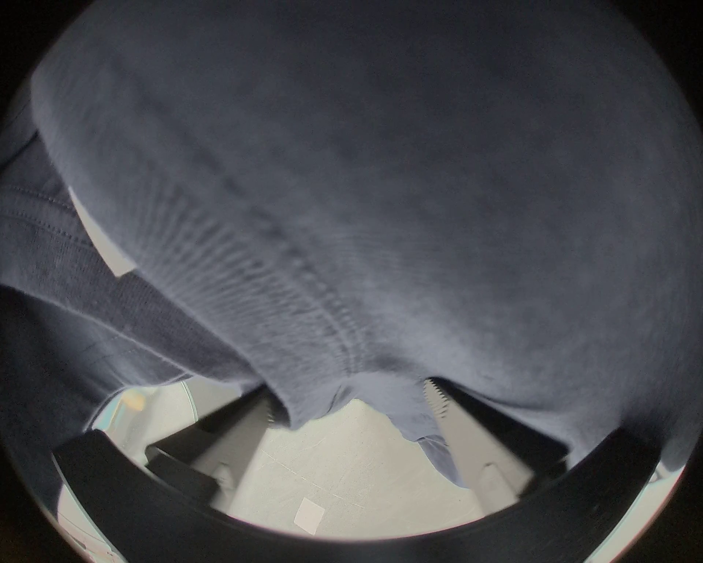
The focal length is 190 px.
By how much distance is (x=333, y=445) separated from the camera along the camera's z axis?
14.59 inches

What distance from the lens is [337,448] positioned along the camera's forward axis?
1.183ft

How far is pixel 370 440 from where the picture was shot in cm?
34.1

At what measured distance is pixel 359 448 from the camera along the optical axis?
13.32 inches

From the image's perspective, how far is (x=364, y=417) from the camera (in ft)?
1.287

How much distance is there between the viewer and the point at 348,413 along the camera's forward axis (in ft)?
1.384

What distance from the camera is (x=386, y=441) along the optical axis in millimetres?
322

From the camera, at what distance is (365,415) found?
395 millimetres
